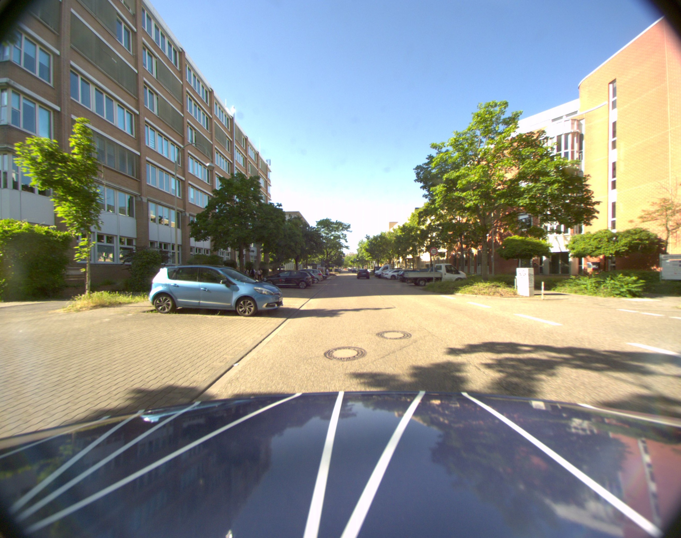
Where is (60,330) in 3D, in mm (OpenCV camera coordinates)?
(-6843, 1423, 5820)

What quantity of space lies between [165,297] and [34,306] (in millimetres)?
6478

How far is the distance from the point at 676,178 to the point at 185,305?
102 ft

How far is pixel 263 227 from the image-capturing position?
18.5 m

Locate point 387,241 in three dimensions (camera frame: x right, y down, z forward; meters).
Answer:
(10.18, -6.90, 53.82)

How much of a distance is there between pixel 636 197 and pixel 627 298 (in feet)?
47.7

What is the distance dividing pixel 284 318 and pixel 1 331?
6.61 meters

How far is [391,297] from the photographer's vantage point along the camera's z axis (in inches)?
507

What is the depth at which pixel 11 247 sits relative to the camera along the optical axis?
9880 millimetres

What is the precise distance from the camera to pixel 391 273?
112ft

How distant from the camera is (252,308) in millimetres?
7622

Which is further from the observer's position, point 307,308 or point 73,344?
point 307,308

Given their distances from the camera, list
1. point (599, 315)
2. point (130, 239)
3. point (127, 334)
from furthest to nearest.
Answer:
point (130, 239) → point (599, 315) → point (127, 334)

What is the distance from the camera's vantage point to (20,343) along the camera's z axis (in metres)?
4.86

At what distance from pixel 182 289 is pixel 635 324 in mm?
13241

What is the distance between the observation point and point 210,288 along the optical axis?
304 inches

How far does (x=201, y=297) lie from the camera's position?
7620 mm

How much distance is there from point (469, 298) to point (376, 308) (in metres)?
5.87

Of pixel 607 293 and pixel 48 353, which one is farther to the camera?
pixel 607 293

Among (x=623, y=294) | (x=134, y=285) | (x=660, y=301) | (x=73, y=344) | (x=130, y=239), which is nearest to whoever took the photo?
(x=73, y=344)

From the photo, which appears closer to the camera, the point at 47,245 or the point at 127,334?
the point at 127,334

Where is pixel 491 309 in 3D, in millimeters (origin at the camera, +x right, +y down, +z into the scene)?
(5718, 1433, 9150)

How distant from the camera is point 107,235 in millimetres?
17492
